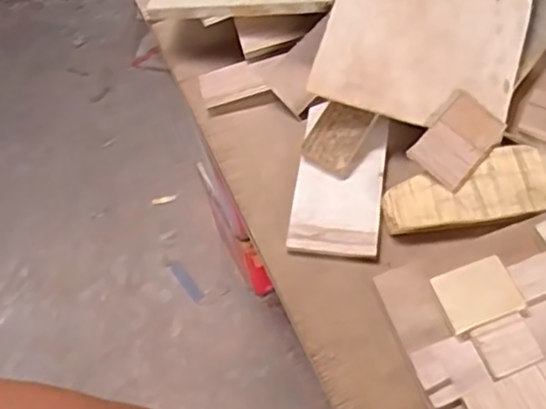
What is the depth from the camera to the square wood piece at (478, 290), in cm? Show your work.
Edge pixels: (442, 308), (513, 279)
Real size across the line of sight ≈ 6.7 cm
Apparent size = √((513 - 442)² + (308 - 279)²) = 77 px
Focal length ≈ 640 px
Distance from the camera = focal length × real size / apparent size = 640 × 6.7 / 77 = 55.7 cm
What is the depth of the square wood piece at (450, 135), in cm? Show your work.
Edge pixels: (485, 109), (429, 174)
Real size across the line of sight ≈ 8.8 cm
Apparent size = √((485 - 429)² + (174 - 109)²) = 86 px
Distance from the camera = focal length × real size / apparent size = 640 × 8.8 / 86 = 65.5 cm
